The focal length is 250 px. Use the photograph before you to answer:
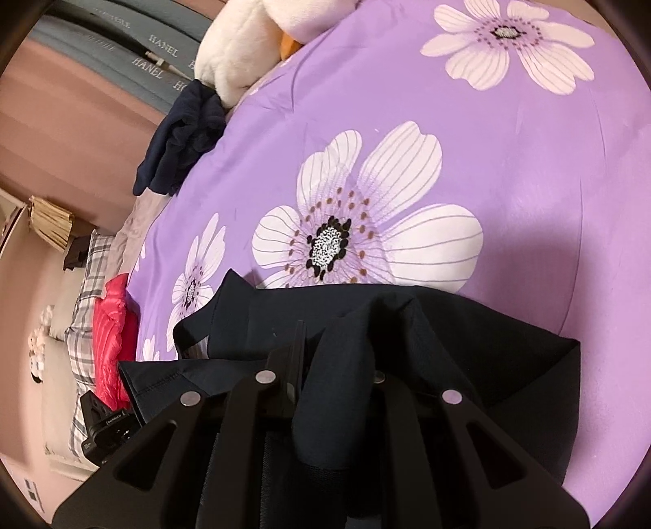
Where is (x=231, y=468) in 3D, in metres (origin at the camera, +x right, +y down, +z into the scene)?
(-0.021, 0.048, 0.041)

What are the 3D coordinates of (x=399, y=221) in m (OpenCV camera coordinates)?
(0.054, -0.030, 0.169)

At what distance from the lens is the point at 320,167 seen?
0.256m

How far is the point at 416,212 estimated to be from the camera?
162 millimetres

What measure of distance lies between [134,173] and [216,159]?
108.1 centimetres

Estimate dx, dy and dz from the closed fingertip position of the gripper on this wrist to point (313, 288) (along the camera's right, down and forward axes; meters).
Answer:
(-0.009, -0.018, 0.062)

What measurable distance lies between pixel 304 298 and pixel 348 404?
0.126 m

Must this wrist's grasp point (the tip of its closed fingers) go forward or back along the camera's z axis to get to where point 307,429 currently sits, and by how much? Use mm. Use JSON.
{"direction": "back", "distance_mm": 66}

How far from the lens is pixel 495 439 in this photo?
45mm

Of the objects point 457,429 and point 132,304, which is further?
point 132,304

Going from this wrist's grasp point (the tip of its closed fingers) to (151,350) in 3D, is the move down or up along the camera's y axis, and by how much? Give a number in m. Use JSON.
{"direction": "down", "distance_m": 0.177}

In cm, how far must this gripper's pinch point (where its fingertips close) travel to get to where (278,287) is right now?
11.4

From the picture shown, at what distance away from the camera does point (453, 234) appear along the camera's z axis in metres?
0.138

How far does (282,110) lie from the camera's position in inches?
13.58

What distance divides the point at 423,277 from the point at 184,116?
1.513ft

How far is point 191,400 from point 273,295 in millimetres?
153

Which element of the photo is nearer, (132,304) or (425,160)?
(425,160)

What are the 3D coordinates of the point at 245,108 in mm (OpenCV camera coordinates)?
(-139, -279, 373)

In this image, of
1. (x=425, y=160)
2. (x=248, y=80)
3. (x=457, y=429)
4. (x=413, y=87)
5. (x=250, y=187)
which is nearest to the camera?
(x=457, y=429)

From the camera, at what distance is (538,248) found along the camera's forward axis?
0.099 m

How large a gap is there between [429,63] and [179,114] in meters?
0.412

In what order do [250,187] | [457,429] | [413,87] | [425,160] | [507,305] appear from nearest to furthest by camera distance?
1. [457,429]
2. [507,305]
3. [425,160]
4. [413,87]
5. [250,187]

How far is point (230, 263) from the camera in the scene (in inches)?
12.50

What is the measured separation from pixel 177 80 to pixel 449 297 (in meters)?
1.258

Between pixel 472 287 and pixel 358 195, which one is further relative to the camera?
pixel 358 195

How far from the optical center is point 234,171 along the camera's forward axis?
40.4 centimetres

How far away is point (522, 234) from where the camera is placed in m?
0.107
